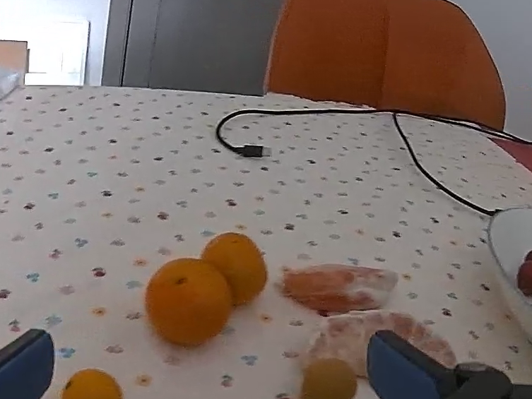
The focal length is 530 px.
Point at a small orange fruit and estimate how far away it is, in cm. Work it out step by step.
Location: (188, 301)
Opposite edges: (157, 271), (218, 332)
Apparent span = sqrt((218 - 157)^2 + (332 - 271)^2) = 86 px
Actual span: about 4.1 cm
Depth = focal length * actual span / apparent span = 530 * 4.1 / 86 = 25.3 cm
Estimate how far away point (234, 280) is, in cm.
27.0
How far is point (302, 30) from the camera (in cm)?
75.1
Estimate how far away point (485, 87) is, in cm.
83.6
